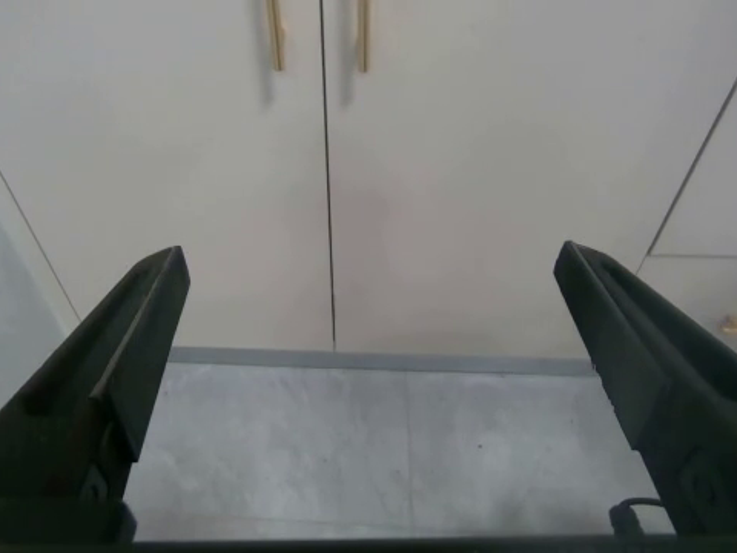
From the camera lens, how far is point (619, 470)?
793 mm

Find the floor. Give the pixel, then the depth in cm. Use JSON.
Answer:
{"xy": [355, 446], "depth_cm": 80.3}

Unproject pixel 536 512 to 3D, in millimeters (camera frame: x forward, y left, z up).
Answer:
(745, -244, -345)

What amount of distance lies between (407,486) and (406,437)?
0.262 ft

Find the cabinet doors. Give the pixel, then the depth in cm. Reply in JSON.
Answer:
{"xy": [338, 169], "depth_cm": 58.5}

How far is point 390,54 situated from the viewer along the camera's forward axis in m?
0.497

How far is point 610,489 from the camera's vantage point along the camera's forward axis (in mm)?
774

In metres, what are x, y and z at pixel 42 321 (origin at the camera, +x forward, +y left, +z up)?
(0.725, 0.493, -0.068)

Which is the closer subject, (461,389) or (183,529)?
(183,529)

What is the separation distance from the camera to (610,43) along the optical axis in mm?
493

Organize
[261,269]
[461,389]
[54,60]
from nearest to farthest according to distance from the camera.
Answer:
[54,60]
[261,269]
[461,389]

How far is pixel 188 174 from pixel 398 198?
0.254m

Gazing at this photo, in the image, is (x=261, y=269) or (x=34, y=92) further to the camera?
(x=261, y=269)

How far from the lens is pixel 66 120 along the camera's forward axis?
0.545m

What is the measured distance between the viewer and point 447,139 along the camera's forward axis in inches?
22.00

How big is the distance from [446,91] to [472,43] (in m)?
0.051

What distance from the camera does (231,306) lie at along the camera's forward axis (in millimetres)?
741

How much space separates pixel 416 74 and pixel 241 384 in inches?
23.65

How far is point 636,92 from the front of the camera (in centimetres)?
52.4
